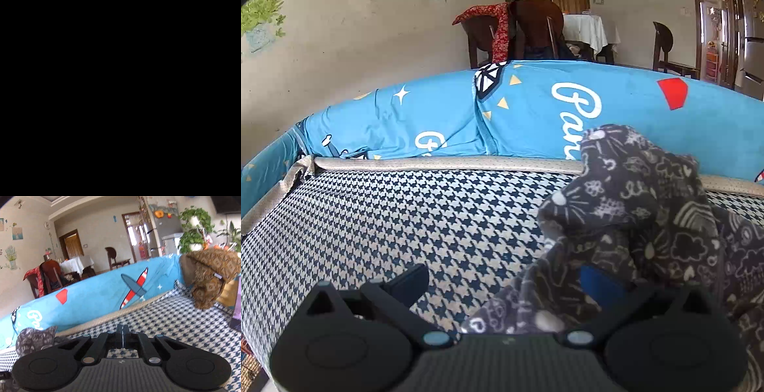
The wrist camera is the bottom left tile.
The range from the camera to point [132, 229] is 3.6m.
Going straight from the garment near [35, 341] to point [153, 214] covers 2.2m.
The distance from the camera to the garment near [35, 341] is 0.2m.
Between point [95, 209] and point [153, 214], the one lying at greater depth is point [95, 209].
